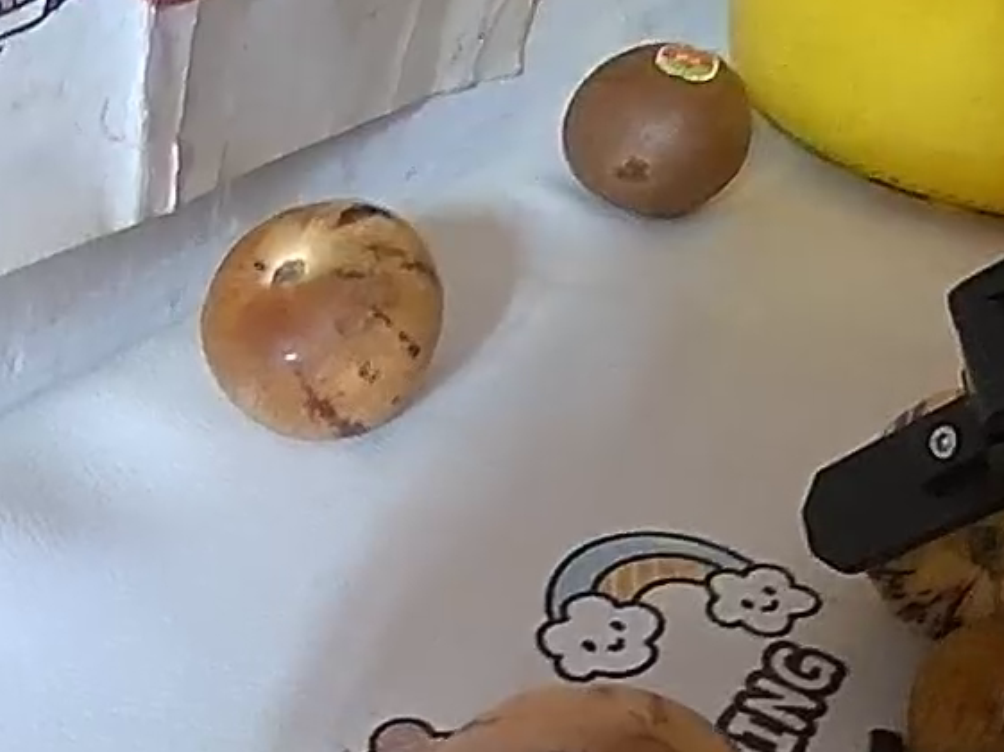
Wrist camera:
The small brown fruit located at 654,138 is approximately 6 cm in width.
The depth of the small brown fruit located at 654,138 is 37 cm.
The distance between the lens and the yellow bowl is 38 cm.
